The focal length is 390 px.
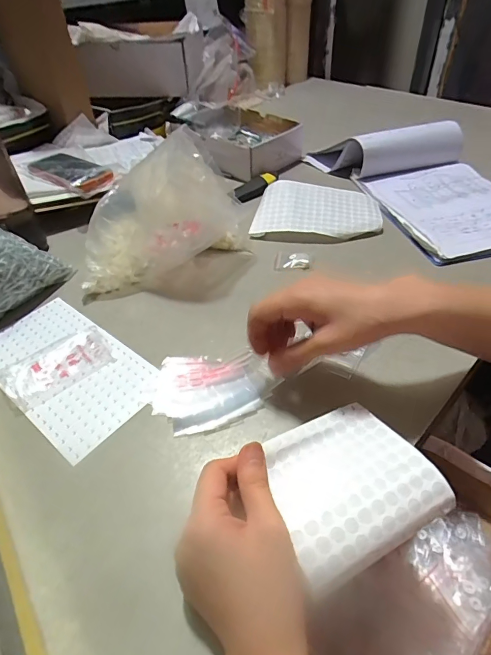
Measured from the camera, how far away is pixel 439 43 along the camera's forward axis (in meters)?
2.070

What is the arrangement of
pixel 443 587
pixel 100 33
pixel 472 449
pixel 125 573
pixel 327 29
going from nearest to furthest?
pixel 125 573 → pixel 443 587 → pixel 100 33 → pixel 472 449 → pixel 327 29

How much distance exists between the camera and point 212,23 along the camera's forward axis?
1008 millimetres

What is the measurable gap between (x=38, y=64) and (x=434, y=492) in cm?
90.3

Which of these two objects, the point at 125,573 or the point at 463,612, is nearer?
the point at 125,573

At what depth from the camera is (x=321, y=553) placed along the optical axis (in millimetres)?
255

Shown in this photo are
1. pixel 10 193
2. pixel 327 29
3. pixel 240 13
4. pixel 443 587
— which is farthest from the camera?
pixel 327 29

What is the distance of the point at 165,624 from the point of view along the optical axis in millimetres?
270

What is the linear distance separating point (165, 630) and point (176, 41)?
0.949m

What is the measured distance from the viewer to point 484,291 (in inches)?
13.43

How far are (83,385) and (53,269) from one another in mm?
202

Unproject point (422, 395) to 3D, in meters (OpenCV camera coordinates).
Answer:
(0.179, 0.069, 0.397)

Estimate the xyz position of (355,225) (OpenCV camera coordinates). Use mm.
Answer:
(169, -156, 599)

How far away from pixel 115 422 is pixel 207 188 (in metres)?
0.337

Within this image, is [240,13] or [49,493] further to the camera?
[240,13]

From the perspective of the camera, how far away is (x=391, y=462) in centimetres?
30.2

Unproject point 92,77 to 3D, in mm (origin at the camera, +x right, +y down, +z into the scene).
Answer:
(-325, -530, 829)

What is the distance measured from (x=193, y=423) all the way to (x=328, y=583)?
179 mm

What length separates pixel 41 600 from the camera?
0.282 metres

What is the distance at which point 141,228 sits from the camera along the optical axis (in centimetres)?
58.1

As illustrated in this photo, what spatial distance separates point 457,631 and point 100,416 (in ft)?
1.230

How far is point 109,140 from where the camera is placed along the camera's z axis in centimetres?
81.2

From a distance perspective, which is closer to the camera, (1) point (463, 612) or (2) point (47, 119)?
(1) point (463, 612)
